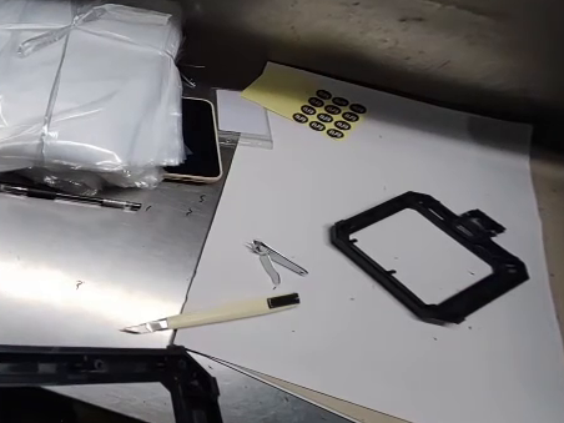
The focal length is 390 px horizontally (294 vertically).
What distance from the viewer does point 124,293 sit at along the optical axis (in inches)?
13.43

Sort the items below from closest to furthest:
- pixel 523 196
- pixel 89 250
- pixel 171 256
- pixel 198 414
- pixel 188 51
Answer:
pixel 198 414
pixel 89 250
pixel 171 256
pixel 188 51
pixel 523 196

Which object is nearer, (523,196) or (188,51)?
(188,51)

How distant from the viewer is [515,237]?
609 mm

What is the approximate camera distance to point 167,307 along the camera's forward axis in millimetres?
357

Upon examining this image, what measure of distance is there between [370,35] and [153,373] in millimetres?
556

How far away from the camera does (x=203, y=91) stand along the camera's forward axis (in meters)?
0.537

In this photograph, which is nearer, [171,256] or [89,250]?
[89,250]

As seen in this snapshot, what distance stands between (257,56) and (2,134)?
0.379 meters

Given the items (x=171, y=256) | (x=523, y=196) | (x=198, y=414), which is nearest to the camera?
(x=198, y=414)

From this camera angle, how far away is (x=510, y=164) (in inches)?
27.28

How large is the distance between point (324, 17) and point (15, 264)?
19.30 inches

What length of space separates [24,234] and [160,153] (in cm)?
15.5

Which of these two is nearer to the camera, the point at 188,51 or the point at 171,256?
the point at 171,256

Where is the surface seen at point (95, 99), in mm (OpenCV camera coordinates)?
(-137, -137, 345)

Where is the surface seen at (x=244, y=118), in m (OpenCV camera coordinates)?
(-0.034, -0.145, 0.538)

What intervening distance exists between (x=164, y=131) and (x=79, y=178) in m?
0.094

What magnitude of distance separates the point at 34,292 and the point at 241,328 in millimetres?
182

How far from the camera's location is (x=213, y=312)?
14.88 inches

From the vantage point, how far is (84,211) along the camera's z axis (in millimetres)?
370

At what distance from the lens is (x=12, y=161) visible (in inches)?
12.02

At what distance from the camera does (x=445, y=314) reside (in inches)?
19.39

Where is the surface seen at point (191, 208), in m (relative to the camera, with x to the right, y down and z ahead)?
(-0.071, -0.007, 0.432)
